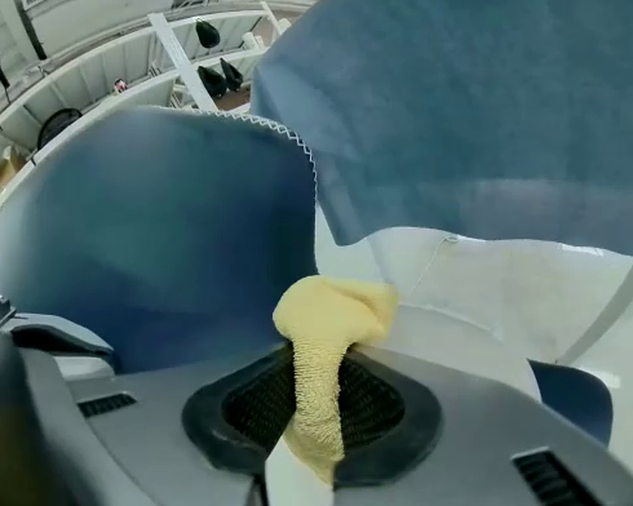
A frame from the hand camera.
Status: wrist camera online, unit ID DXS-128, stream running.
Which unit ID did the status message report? The reported unit ID is DXS-128.
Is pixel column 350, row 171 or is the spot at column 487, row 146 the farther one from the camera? pixel column 350, row 171
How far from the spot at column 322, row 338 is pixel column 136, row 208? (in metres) 0.223
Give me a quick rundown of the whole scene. A gripper at the bottom of the frame has a fuzzy yellow cloth between its dark pads. Large blue sheet-like pieces fill much of the view, one with pale zigzag stitching along its edge, over a white surface. At the top left there's a pale ribbed structure with a few dark items around it.
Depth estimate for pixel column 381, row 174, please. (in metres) 0.256
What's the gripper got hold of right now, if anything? A yellow cloth
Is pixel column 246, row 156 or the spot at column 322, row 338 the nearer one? spot at column 322, row 338
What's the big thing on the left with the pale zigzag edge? It's a smooth dark blue panel or sheet with light stitching along its edge, though I can't tell exactly what it belongs to.
